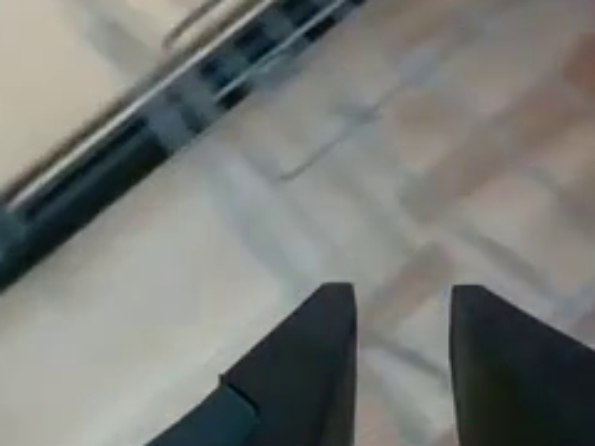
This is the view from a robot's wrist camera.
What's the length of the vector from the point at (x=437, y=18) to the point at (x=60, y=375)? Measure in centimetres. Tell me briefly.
Best guess: 23.3 centimeters.

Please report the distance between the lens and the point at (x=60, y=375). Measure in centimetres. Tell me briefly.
Close to 35.4 centimeters.

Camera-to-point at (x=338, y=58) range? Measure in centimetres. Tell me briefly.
The point at (x=338, y=58) sits about 37.9 centimeters away.

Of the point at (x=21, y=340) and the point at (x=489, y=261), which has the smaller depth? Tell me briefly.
The point at (x=489, y=261) is the nearer one.

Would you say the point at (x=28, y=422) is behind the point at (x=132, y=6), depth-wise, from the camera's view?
Nope.

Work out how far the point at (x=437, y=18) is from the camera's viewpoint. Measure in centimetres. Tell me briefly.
The camera is 37.0 centimeters from the point at (x=437, y=18).

